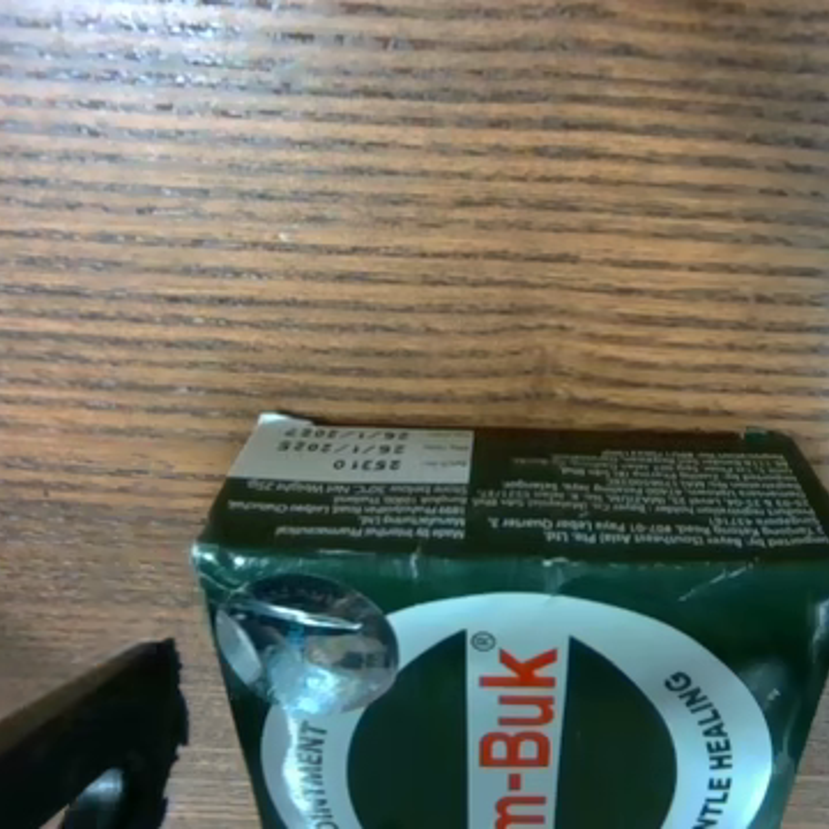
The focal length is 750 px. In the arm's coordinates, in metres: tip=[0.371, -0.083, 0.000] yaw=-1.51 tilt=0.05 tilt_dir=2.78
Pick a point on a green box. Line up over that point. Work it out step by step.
Green box: pixel (526, 574)
Where the gripper would land: (520, 681)
Gap right in the picture ≈ 0.001 m
Gap up in the picture ≈ 0.029 m
Picture right, in the arm's axes = (cos(yaw), sin(yaw)) = (cos(-1.51), sin(-1.51)) = (0.061, -0.998)
Picture up, in the arm's axes = (-sin(yaw), cos(yaw)) = (0.998, 0.061)
Move = gap right × picture right + gap up × picture up = 0.001 × (0.061, -0.998) + 0.029 × (0.998, 0.061) = (0.029, 0.001) m
New position = tip + move = (0.371, -0.083) + (0.029, 0.001) = (0.400, -0.082) m
Distance to move = √(0.029² + 0.001²) = 0.029 m
Lined up already (within 0.02 m)? 0.029 ≥ 0.02, so no
